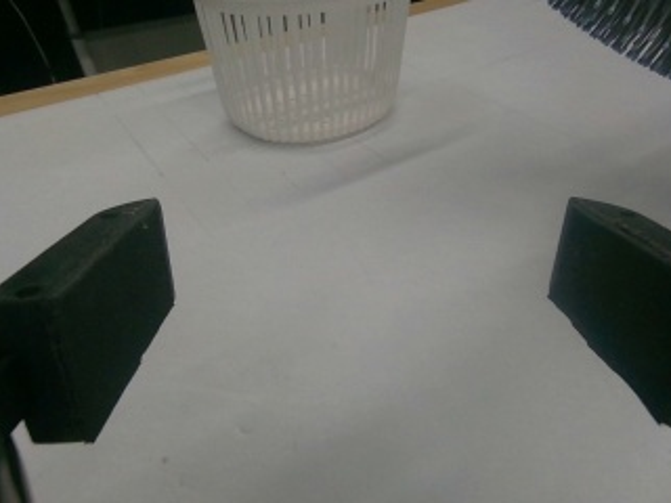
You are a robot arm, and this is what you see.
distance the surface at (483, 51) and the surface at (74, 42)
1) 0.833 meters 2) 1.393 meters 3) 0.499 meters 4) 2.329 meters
2) 1.393 meters
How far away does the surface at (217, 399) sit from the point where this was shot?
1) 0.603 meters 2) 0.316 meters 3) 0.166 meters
3) 0.166 meters
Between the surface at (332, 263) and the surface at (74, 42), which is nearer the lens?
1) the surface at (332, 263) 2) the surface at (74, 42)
1) the surface at (332, 263)
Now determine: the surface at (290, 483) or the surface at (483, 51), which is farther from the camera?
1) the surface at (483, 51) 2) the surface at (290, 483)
1) the surface at (483, 51)
